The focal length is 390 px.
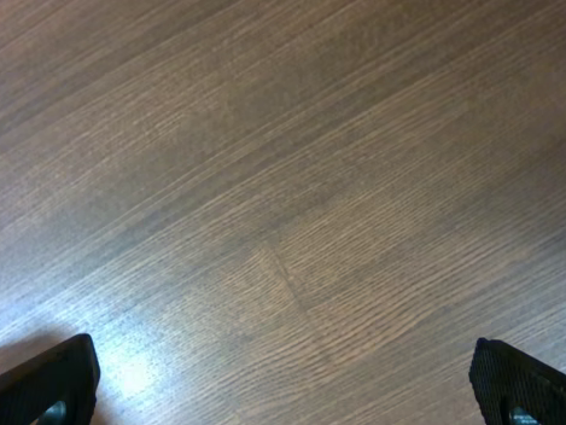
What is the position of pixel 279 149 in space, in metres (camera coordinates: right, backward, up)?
(-0.002, -0.281, 0.045)

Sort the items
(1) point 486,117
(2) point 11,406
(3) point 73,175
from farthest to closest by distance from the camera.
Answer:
(3) point 73,175
(1) point 486,117
(2) point 11,406

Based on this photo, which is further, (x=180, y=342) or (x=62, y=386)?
(x=180, y=342)

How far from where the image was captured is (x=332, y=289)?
26.7cm

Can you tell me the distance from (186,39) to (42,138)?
0.14 m

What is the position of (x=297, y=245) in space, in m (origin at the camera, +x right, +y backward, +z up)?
(0.010, -0.273, -0.023)

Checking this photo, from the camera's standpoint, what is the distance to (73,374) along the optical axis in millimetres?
85

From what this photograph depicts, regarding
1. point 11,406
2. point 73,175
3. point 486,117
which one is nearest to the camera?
point 11,406

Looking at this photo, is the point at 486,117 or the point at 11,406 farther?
the point at 486,117

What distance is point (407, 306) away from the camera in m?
0.26

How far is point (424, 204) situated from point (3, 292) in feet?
1.04

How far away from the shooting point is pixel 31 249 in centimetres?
30.2

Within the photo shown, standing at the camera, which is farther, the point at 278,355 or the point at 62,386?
the point at 278,355

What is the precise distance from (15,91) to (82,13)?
0.269 ft

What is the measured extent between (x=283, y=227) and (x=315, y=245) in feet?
0.09

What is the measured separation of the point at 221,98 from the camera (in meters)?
0.29

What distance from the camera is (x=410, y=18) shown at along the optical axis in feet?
0.91

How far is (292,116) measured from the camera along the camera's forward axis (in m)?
0.28

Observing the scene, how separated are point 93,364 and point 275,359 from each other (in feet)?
0.62

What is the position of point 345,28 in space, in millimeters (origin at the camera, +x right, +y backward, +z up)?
(46, -283, 134)

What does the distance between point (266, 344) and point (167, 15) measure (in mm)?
258

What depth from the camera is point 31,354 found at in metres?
0.29

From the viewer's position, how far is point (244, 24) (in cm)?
29.4
